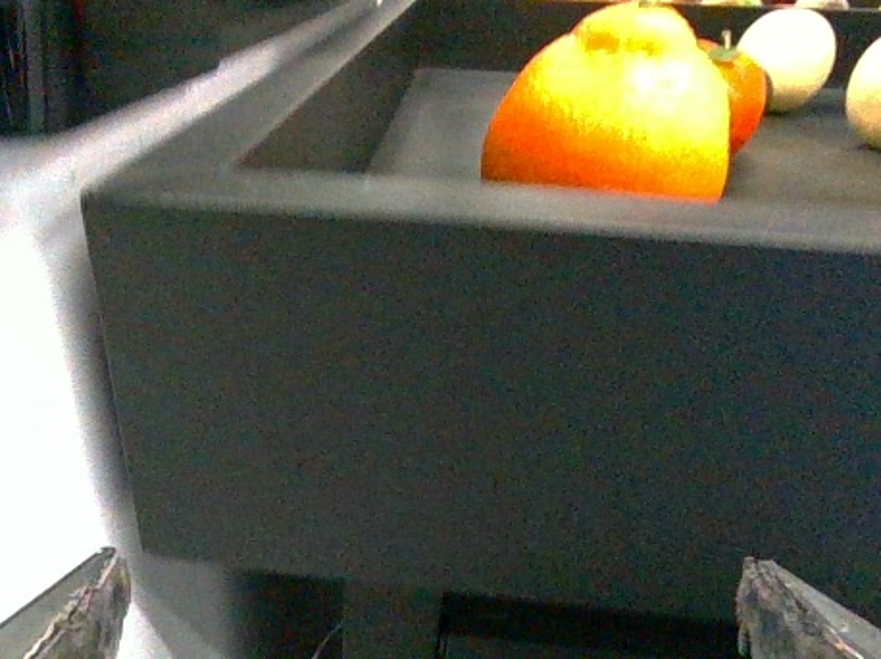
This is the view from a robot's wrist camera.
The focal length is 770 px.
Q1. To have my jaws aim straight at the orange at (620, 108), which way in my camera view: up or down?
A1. up

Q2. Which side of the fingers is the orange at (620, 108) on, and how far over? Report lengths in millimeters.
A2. right by 75 millimeters

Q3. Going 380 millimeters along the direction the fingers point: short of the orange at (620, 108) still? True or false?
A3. false

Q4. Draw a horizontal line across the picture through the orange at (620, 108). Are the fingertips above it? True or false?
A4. false

